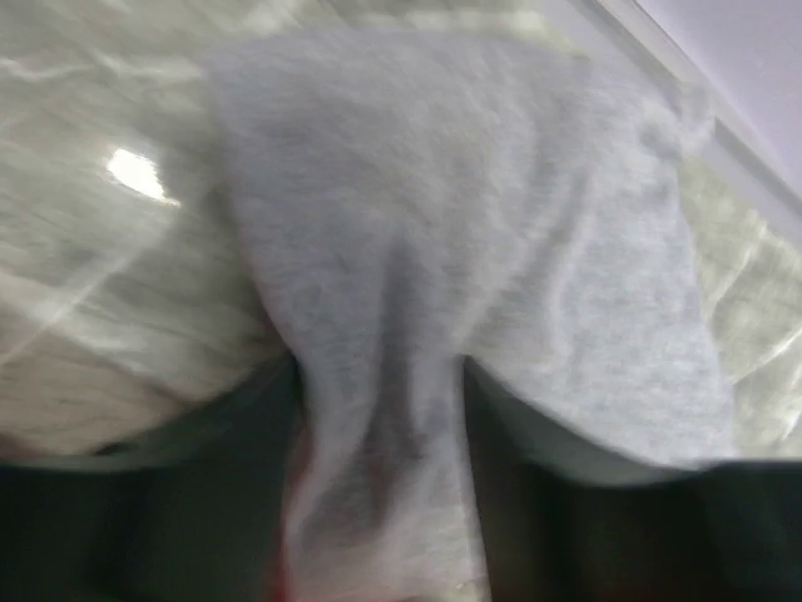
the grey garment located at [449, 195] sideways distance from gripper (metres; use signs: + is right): 0.022
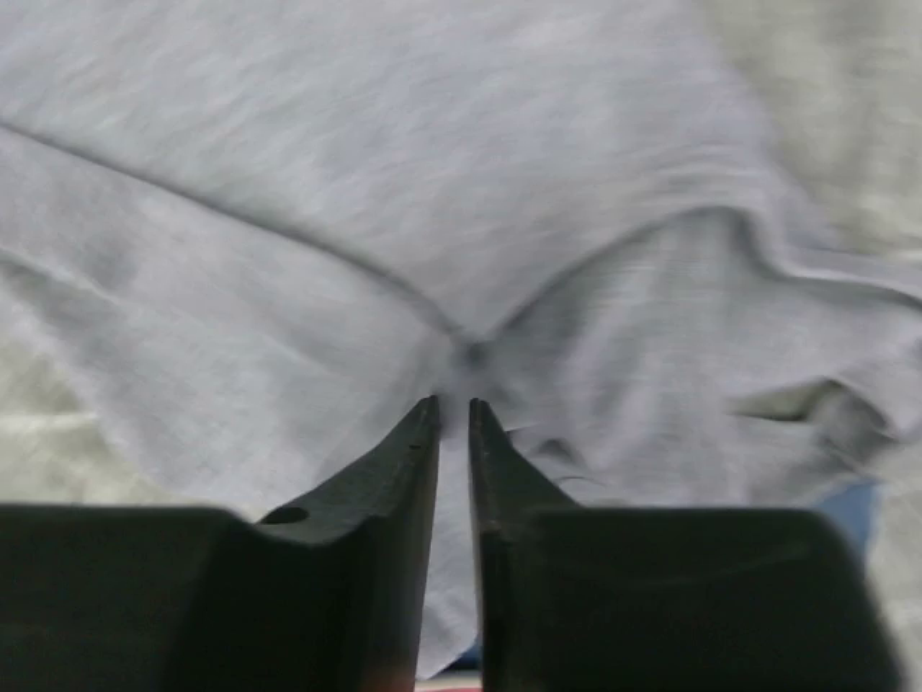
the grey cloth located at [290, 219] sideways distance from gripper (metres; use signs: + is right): -0.043
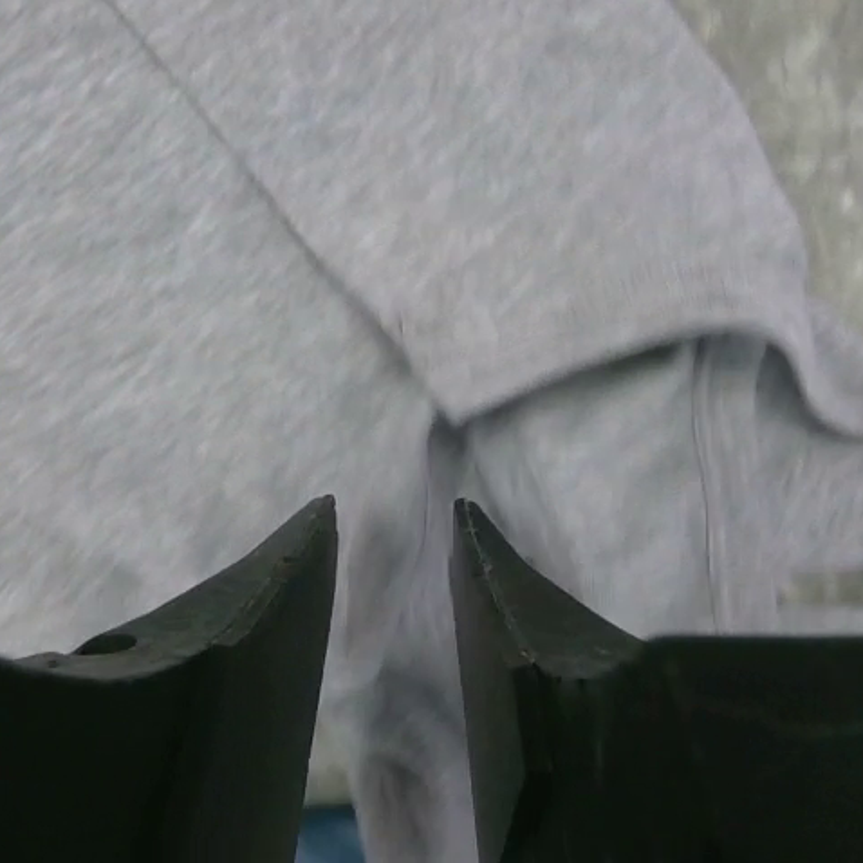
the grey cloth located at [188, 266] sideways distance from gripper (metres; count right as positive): -0.051
